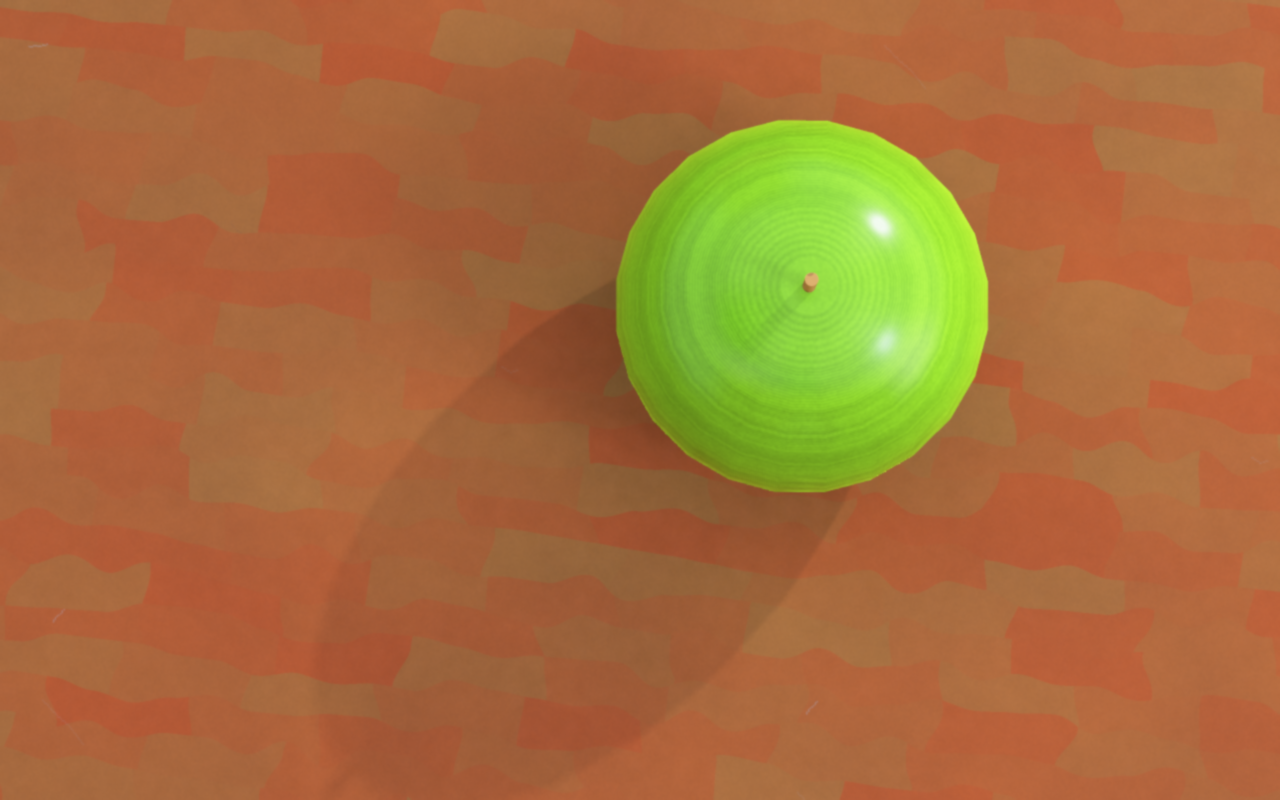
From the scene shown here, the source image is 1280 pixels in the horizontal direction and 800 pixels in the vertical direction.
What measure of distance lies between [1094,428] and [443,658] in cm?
14.2

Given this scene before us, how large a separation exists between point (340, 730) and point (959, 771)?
0.127m

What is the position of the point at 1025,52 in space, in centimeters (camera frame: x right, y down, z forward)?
(8.0, -7.2, 69.9)

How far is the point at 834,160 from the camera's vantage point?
638mm

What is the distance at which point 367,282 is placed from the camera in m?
0.695

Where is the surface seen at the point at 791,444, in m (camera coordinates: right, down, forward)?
(0.029, 0.008, 0.636)

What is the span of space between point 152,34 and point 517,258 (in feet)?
0.293

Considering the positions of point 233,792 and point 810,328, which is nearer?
point 810,328

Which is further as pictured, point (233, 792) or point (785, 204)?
point (233, 792)

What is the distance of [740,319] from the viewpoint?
2.062 feet

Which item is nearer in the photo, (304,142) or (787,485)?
(787,485)

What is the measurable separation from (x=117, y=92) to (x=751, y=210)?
0.148 metres

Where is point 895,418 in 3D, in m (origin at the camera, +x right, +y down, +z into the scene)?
(0.048, 0.004, 0.637)

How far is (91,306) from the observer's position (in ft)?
2.280

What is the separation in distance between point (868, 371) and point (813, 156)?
1.69 inches

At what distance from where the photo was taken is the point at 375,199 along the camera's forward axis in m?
0.697

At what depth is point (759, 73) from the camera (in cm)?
69.9

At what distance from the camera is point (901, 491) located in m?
0.691

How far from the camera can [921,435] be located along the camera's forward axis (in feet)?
2.124

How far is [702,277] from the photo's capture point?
632mm

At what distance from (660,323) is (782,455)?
0.034 metres
